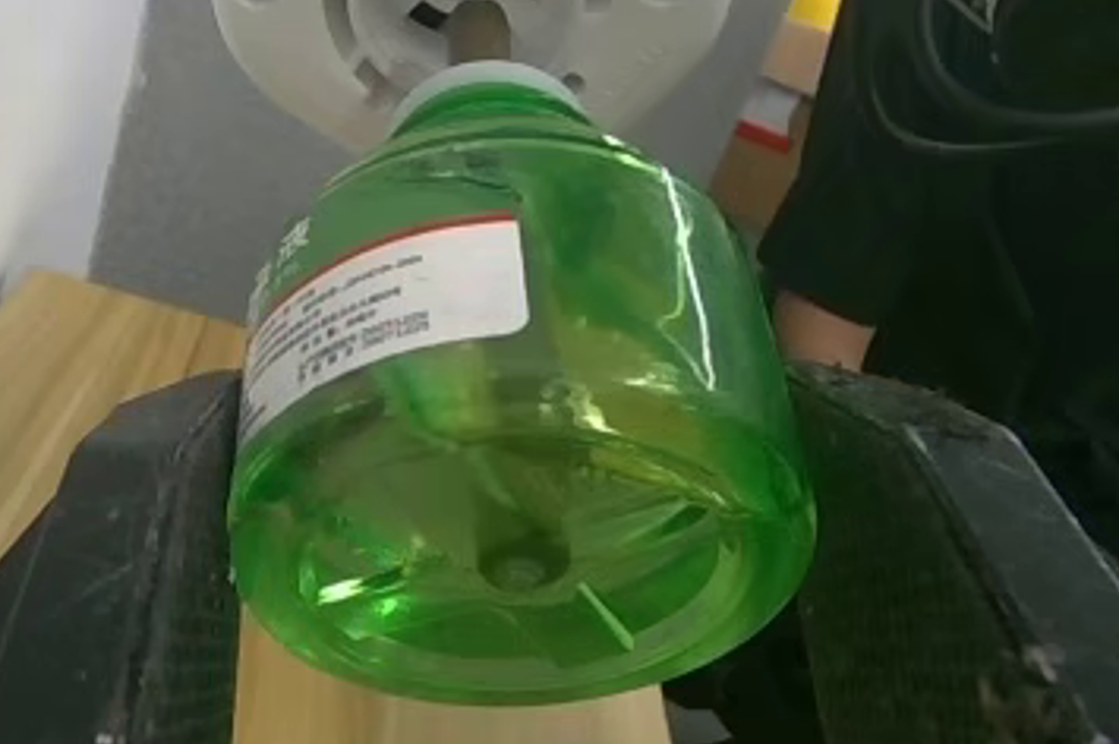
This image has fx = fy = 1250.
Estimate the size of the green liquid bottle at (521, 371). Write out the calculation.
Actual size ≈ 5.5 cm
Edges: (521, 67), (521, 701)
Size in pixels = 701 - 67 = 634 px
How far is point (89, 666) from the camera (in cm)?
6.3
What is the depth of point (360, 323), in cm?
8.3
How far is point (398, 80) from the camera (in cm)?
15.2
